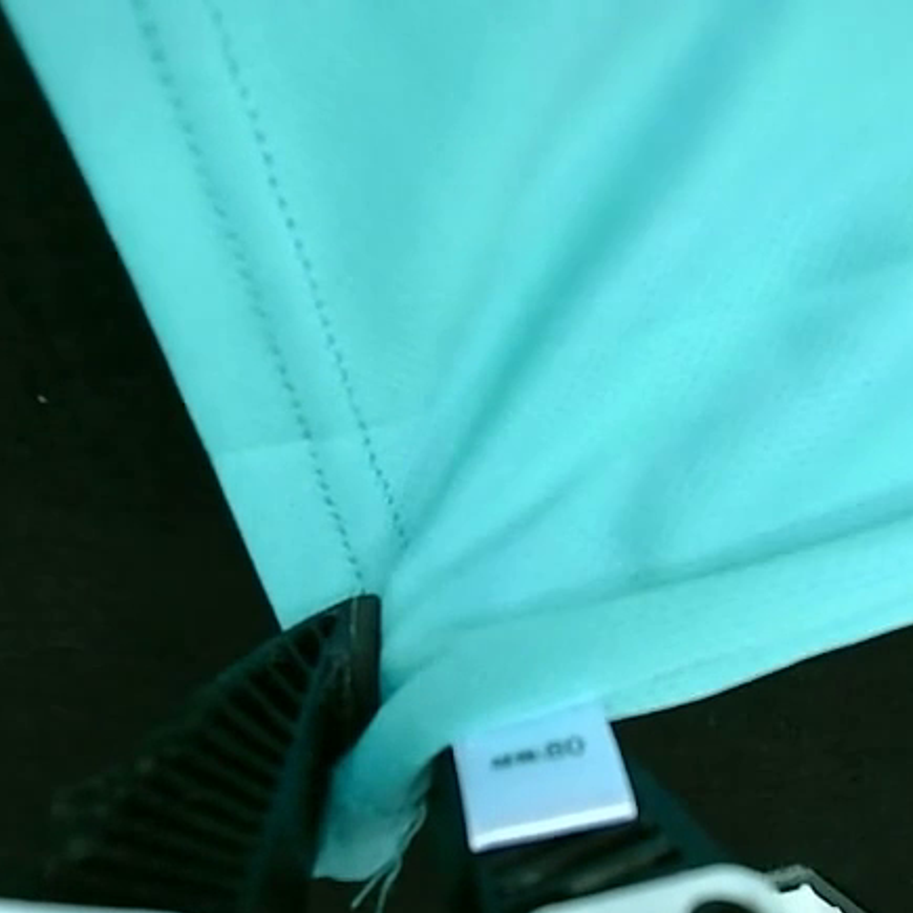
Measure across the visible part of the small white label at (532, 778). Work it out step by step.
Physical size ≈ 1.6 cm
Endpoints: (461, 793), (621, 760)
Size in pixels = √((621 − 461)² + (793 − 760)²) = 163 px
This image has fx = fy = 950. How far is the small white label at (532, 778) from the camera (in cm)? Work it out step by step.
Depth = focal length × physical size ÷ size in pixels = 950 × 1.6 ÷ 163 = 9.3 cm
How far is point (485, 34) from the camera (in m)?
0.109
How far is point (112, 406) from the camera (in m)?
0.137
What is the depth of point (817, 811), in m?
0.206
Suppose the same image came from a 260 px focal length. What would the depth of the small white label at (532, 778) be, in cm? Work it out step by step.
Depth = focal length × physical size ÷ size in pixels = 260 × 1.6 ÷ 163 = 2.6 cm
